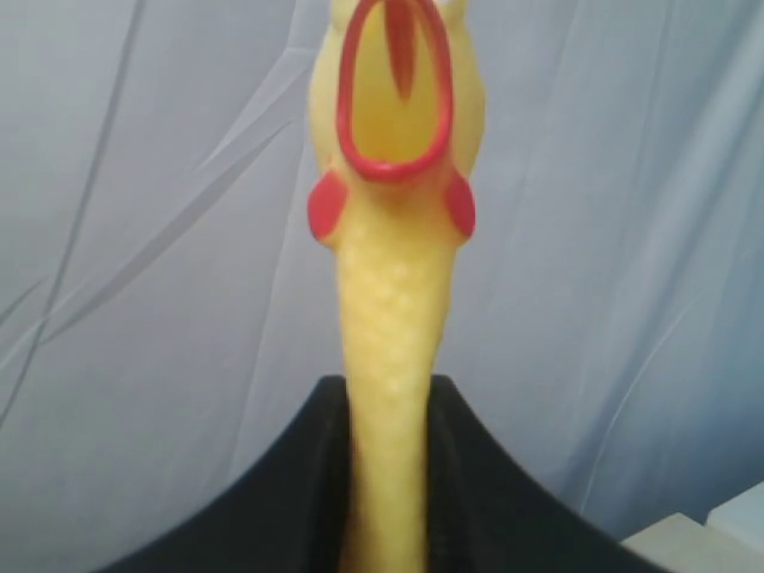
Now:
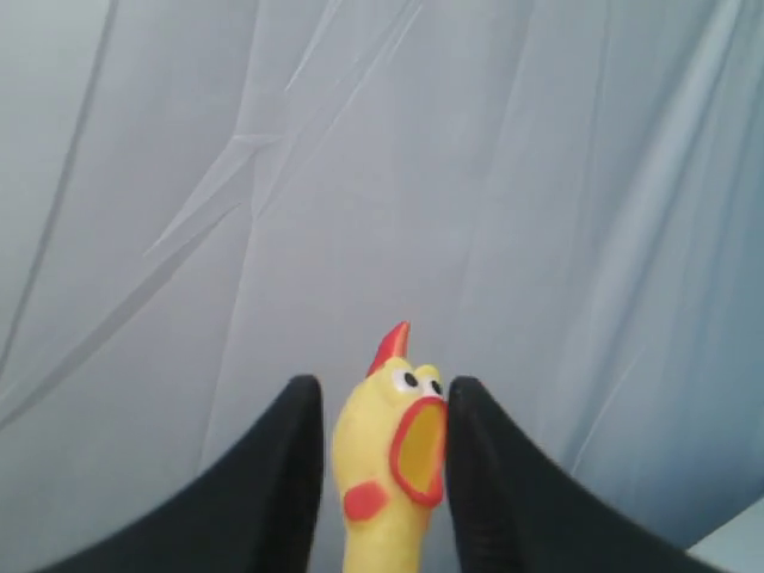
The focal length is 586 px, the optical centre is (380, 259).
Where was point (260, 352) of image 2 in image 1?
[309, 276]
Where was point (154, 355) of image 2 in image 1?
[207, 271]
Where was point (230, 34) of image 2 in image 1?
out of view
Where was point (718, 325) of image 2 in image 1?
out of view
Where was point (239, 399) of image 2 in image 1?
[288, 321]
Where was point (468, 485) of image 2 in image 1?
on the gripper
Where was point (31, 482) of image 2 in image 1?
[90, 388]
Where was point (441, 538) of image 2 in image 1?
hidden
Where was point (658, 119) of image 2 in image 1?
[732, 52]
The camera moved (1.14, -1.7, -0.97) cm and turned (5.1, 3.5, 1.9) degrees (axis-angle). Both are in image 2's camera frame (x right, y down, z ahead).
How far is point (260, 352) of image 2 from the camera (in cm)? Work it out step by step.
Same point in image 1: (309, 276)
Lens distortion: small
Without the rotation = (309, 276) rotated by (-5.1, -3.5, -1.9) degrees = (273, 332)
Parallax in y = 332 - 352 = -20 px
Pixels from centre = 332 - 259 = 73 px
Depth = (focal length * move down - pixels from centre * move ahead) / parallax = (586 * (-1.7) - 73 * (-0.97)) / (-20) = (-996.2 - (-70.81)) / (-20) = -925.39 / (-20) = 46.3 cm
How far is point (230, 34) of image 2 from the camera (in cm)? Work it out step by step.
Same point in image 1: out of view, so can't triangulate
Estimated depth: about 38.9 cm
